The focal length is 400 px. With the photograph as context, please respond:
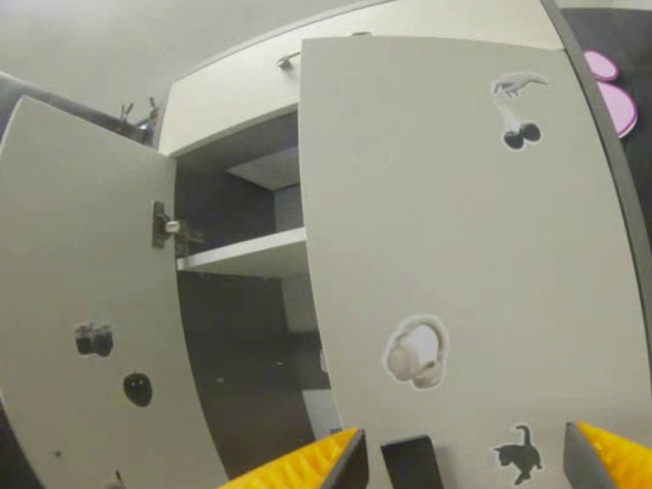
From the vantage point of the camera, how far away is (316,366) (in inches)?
26.20

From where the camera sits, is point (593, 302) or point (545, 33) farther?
point (545, 33)

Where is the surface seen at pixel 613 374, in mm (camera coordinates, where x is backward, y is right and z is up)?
(-230, 219, -118)

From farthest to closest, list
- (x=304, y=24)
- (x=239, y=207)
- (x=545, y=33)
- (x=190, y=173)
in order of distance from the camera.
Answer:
(x=239, y=207) > (x=190, y=173) > (x=304, y=24) > (x=545, y=33)

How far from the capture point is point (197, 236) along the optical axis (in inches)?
20.37

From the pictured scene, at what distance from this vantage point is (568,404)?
22.7cm

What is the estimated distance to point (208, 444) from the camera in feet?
1.342

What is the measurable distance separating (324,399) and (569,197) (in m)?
0.566

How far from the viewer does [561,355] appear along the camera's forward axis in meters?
0.236

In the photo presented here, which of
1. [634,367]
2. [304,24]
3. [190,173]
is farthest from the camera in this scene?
[190,173]

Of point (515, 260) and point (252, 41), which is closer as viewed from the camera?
point (515, 260)

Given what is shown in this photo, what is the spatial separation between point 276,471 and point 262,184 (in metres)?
0.622

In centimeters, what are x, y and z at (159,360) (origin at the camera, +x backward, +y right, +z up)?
(-39.9, -19.6, -13.7)

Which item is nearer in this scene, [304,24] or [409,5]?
[409,5]

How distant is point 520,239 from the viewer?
254 millimetres

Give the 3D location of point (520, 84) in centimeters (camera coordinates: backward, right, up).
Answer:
(-27.6, 15.1, 15.8)

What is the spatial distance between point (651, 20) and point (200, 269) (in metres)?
1.025

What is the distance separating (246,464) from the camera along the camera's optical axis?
0.455 metres

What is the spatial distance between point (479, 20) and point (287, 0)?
187.1 cm

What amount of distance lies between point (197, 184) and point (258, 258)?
0.161 meters

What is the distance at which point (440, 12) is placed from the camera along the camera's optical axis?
36.7 centimetres

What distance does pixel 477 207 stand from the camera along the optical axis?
25.9cm

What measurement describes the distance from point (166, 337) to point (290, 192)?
1.307 feet
